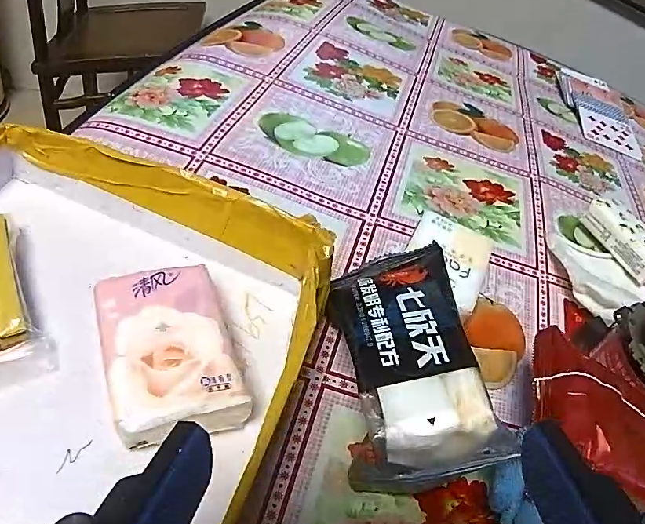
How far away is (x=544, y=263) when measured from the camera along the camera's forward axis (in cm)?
31.5

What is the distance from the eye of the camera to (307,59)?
440mm

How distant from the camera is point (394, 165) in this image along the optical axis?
14.24 inches

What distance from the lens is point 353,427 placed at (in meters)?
0.215

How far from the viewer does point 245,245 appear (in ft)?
0.818

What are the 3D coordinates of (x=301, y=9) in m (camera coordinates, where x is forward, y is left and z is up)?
(0.515, 0.030, 0.298)

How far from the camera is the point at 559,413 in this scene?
6.99 inches

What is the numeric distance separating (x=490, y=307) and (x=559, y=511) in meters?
0.210

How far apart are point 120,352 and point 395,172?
24.3 cm

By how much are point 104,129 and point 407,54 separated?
0.344m

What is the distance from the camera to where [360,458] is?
20.4 centimetres

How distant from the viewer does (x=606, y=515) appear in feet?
0.218

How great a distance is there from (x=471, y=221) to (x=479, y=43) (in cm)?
40.8

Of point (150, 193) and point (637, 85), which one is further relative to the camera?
point (637, 85)

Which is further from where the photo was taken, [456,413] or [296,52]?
[296,52]

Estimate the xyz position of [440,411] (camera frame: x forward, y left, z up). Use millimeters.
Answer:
(179, -46, -58)

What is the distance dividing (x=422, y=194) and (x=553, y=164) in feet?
0.554

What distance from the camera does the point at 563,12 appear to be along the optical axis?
1103 mm

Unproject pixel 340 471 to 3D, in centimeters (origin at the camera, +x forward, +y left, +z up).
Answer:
(19.9, -0.7, -9.2)

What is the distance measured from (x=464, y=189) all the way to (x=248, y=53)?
23.6cm

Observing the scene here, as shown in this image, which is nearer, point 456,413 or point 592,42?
point 456,413

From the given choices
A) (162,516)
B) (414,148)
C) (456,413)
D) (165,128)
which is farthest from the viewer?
(414,148)

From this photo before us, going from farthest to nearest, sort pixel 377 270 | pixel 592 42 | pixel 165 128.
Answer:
pixel 592 42 → pixel 165 128 → pixel 377 270
